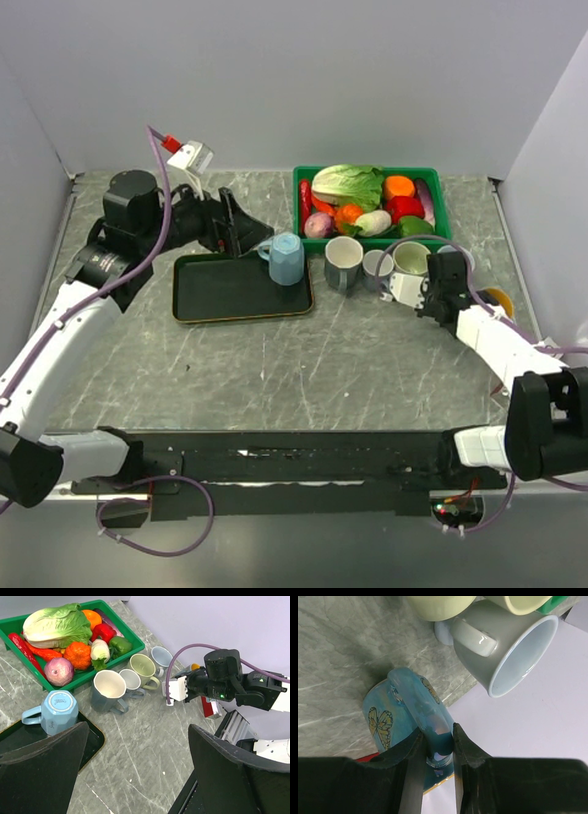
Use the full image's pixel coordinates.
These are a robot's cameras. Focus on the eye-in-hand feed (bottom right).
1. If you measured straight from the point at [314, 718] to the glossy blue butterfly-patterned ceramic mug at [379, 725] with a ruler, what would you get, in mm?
70 mm.
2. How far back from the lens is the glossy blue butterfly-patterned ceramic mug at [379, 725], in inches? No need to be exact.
7 in.
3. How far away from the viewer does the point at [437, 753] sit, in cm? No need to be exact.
12 cm.
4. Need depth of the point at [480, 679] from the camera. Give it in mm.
161 mm.
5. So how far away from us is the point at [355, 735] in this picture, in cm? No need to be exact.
23 cm.
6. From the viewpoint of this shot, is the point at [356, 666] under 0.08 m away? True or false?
False.
